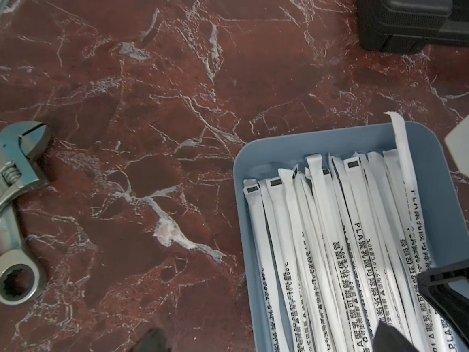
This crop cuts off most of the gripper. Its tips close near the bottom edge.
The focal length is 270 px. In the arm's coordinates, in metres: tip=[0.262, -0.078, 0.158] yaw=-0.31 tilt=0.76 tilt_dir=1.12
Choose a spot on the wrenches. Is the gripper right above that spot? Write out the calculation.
Wrenches: pixel (5, 178)
Spot straight below the gripper: (250, 301)
Offset right in the image ≈ -0.205 m
Offset up in the image ≈ 0.091 m
Image right, in the arm's axes = (cos(yaw), sin(yaw)) = (cos(-0.31), sin(-0.31)) = (0.952, -0.305)
Image up, in the arm's axes = (-sin(yaw), cos(yaw)) = (0.305, 0.952)
Move = offset right × image right + offset up × image up = -0.205 × (0.952, -0.305) + 0.091 × (0.305, 0.952) = (-0.167, 0.149) m
Goal = tip + move = (0.262, -0.078) + (-0.167, 0.149) = (0.095, 0.071) m
Distance to move = √((-0.167)² + 0.149²) = 0.224 m
Lined up (within 0.02 m)? 0.224 ≥ 0.02, so no
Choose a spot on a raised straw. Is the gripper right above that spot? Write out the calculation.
Raised straw: pixel (400, 141)
Spot straight below the gripper: (250, 301)
Offset right in the image ≈ 0.135 m
Offset up in the image ≈ 0.127 m
Image right, in the arm's axes = (cos(yaw), sin(yaw)) = (cos(-0.31), sin(-0.31)) = (0.952, -0.305)
Image up, in the arm's axes = (-sin(yaw), cos(yaw)) = (0.305, 0.952)
Move = offset right × image right + offset up × image up = 0.135 × (0.952, -0.305) + 0.127 × (0.305, 0.952) = (0.167, 0.080) m
Goal = tip + move = (0.262, -0.078) + (0.167, 0.080) = (0.429, 0.002) m
Distance to move = √(0.167² + 0.080²) = 0.185 m
Lined up (within 0.02 m)? 0.185 ≥ 0.02, so no
